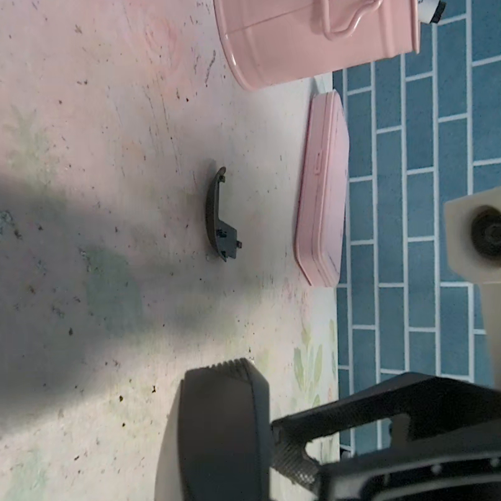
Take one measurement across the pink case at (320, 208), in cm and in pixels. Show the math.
Actual size ≈ 19.6 cm
Edges: (315, 285), (330, 91)
Apparent size = √((330 - 315)² + (285 - 91)²) = 195 px
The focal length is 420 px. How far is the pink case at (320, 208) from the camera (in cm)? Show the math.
Distance = focal length × actual size / apparent size = 420 × 19.6 / 195 = 42.2 cm
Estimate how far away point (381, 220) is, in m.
0.62
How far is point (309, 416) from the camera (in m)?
0.18
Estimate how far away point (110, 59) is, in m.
0.18
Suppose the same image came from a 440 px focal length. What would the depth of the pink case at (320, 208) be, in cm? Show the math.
Distance = focal length × actual size / apparent size = 440 × 19.6 / 195 = 44.2 cm
